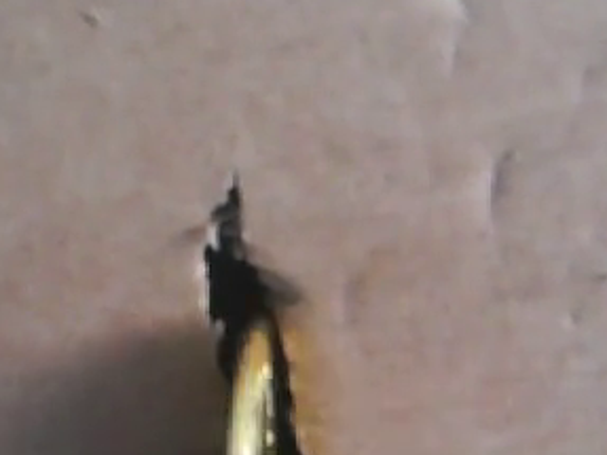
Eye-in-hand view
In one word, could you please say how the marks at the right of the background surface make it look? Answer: Creased
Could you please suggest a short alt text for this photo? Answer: Blurry gold and black pointed object against a pinkish surface
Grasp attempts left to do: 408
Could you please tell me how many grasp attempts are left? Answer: There are 408 grasp attempts left.
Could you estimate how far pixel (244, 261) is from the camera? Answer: Approx. 0.104 metres.
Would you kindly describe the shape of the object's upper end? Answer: Narrow, tapering to a point
